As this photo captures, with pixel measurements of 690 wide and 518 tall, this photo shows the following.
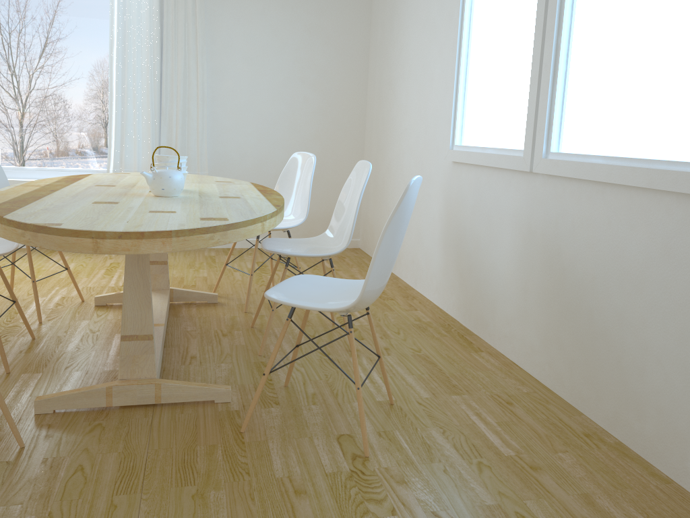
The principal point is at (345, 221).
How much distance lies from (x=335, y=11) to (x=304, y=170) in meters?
2.02

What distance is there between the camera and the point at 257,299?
144 inches

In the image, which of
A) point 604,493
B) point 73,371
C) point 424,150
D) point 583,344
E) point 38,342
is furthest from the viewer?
point 424,150

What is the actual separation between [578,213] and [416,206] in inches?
69.8

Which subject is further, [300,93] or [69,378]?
[300,93]

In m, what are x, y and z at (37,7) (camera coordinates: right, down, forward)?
(-2.38, -1.65, 4.61)

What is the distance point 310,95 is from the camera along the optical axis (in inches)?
202

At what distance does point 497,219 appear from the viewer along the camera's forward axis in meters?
2.98

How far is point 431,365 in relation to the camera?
2.72 metres

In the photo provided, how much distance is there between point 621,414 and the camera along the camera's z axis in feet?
6.91

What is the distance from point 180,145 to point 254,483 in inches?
139

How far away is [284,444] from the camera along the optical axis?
1.98 m

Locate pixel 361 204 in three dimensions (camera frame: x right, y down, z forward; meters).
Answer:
(0.15, -0.15, 5.39)

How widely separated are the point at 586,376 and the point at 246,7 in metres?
3.90

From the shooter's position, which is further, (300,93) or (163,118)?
(300,93)

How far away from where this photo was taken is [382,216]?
189 inches

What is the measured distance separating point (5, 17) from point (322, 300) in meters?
3.98

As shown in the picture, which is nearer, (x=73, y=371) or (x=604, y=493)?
(x=604, y=493)

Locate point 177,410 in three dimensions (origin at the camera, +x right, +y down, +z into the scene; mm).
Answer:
(-610, 689, 2174)

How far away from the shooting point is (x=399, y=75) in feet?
14.5

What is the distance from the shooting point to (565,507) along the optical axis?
5.60 ft

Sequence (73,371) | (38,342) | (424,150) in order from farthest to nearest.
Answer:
1. (424,150)
2. (38,342)
3. (73,371)

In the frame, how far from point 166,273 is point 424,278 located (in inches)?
63.9
